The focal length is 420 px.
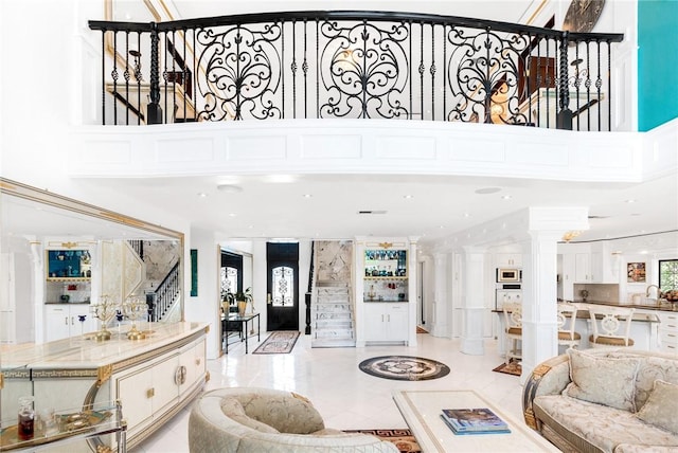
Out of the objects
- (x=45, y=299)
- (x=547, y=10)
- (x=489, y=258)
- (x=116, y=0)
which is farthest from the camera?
(x=489, y=258)

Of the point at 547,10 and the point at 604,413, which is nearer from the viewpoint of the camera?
the point at 604,413

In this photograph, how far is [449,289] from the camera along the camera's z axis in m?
10.4

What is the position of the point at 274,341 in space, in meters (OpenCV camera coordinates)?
(-1.54, 2.77, 10.20)

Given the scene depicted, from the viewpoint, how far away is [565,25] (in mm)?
5008

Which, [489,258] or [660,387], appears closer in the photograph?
[660,387]

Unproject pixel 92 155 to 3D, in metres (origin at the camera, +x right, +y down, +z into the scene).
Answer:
(-1.93, -0.56, 3.32)

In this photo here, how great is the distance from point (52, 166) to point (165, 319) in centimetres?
304

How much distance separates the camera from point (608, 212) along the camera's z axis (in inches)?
226

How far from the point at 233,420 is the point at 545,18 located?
235 inches

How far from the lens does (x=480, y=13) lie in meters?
5.82

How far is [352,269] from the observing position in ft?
36.0

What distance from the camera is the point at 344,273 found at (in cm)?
1320

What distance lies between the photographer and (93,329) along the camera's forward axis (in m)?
4.02

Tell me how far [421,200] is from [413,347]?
212 inches

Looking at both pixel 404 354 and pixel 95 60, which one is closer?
pixel 95 60

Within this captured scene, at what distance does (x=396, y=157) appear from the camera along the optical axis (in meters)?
3.13

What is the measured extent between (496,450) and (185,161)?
299 centimetres

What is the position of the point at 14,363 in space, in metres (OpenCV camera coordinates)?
(-2.13, 0.90, 2.78)

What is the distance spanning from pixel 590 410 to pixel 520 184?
1970 millimetres

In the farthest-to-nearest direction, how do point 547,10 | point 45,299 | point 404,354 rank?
point 404,354 → point 547,10 → point 45,299

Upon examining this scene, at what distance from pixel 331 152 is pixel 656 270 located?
9811 mm

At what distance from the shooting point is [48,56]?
10.1 ft
